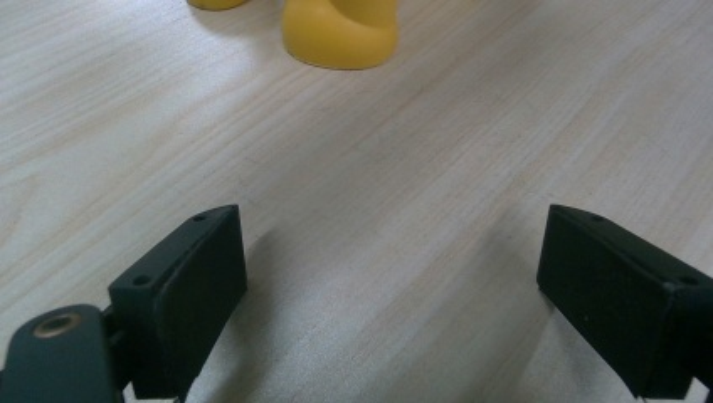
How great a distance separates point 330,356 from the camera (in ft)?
0.299

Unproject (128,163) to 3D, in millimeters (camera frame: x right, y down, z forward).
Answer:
(-75, -12, 119)

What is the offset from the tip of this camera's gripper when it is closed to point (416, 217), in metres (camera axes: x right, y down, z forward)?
(0.008, -0.002, -0.002)

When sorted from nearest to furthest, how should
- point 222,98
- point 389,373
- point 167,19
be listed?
point 389,373 < point 222,98 < point 167,19

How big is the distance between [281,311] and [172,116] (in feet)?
0.267

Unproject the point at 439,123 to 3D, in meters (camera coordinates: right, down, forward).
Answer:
(0.030, -0.027, 0.129)

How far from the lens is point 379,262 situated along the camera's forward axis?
0.339ft

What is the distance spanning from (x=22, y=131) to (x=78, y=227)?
0.048m

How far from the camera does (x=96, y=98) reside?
0.434ft

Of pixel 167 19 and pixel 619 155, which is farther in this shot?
pixel 167 19

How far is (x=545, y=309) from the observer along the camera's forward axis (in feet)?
0.318

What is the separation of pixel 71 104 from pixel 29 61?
0.033 metres

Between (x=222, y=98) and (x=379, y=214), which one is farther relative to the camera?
(x=222, y=98)

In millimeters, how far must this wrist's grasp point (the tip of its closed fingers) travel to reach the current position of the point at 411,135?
33

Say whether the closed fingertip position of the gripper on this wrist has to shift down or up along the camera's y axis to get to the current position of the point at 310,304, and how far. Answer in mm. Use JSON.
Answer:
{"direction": "down", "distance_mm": 21}

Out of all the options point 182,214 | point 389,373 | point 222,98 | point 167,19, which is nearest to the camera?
point 389,373

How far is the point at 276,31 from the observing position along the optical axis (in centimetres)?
15.2

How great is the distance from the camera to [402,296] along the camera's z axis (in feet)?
0.324

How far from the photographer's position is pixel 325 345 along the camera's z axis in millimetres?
92

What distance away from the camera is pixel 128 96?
5.24 inches

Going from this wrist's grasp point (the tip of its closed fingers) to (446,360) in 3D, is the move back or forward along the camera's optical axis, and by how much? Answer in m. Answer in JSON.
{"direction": "back", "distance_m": 0.022}

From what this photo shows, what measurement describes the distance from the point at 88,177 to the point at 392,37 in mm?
117

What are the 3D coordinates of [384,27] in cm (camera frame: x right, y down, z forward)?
(1.1, -6.5, 13.5)

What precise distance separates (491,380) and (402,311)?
0.027m

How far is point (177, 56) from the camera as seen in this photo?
0.144 meters

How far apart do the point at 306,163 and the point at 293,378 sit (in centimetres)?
6.4
